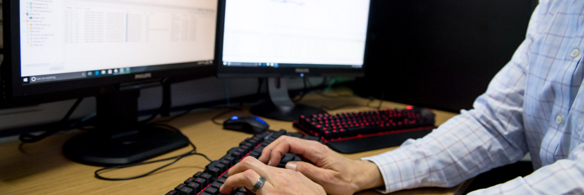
what depth is the computer mouse near (246, 124) at
Measure in centimetres. Just the number.
128

what depth is the backlit gaming keyboard near (367, 128) at
Measure in centimetres. Just the number.
129

what depth is the monitor stand near (120, 135) at
Measure in centimetres. Just the number.
112

what depth is the spot at pixel (560, 21) at
Measure in centimetres. Just the number.
110

what depth is the spot at pixel (197, 96) at
Measure in centimetres. Just the number.
152

what depth is the spot at pixel (141, 45) at
Measure in centimetres. Just the number.
110

Are the camera and the spot at pixel (421, 4) separated by more than 80 centimetres?
Yes.

